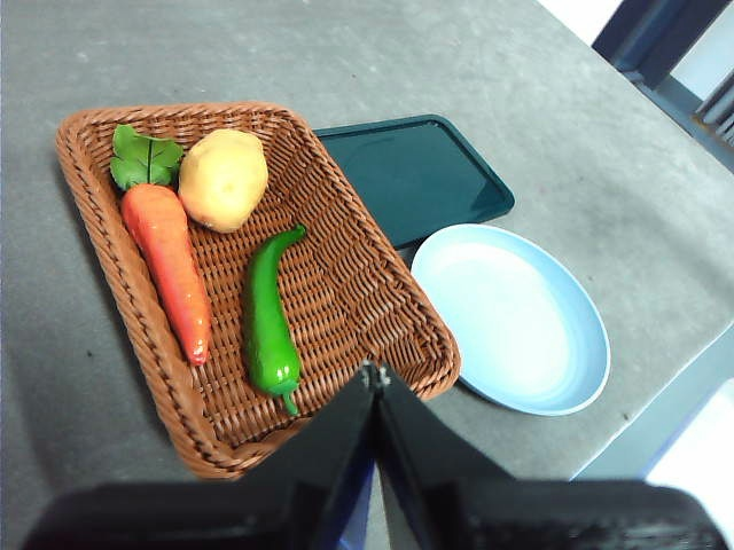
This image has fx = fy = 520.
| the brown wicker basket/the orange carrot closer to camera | the orange carrot |
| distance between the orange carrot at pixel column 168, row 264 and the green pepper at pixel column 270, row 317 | 7.6 centimeters |
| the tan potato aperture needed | 6.2 centimeters |
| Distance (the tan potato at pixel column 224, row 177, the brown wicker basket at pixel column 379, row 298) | 14.5 centimeters |
